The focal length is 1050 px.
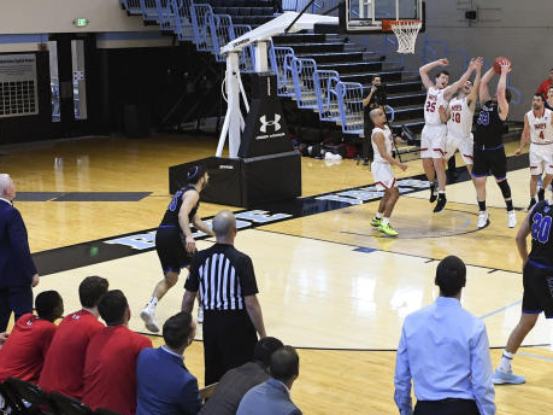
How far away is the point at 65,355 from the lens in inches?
248

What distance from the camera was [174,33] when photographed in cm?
2307

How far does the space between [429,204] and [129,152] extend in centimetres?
817

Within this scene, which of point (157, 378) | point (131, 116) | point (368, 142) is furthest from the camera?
point (131, 116)

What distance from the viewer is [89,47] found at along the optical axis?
23.7 m

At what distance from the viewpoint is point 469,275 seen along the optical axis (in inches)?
447

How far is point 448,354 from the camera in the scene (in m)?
5.14

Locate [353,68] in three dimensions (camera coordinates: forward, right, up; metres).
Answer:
(23.58, 1.73, 3.12)

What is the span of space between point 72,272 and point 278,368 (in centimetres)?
710

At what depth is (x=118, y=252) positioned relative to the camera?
41.9ft

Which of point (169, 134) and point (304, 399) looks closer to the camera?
point (304, 399)

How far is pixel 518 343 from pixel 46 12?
51.7ft

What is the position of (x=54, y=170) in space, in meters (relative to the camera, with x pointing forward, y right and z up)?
(19.31, -4.03, 0.66)

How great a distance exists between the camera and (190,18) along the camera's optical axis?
22794 millimetres

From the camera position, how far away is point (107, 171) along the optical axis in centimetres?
1905

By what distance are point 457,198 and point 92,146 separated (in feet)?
31.0

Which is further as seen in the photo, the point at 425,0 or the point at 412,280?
the point at 425,0

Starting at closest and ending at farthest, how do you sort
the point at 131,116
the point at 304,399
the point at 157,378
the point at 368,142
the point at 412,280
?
the point at 157,378, the point at 304,399, the point at 412,280, the point at 368,142, the point at 131,116

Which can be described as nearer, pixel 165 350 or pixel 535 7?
pixel 165 350

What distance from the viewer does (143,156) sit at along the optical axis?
2106 cm

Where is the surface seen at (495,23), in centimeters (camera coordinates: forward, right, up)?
(2510, 526, 440)

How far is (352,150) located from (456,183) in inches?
136

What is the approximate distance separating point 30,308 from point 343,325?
2.87 m
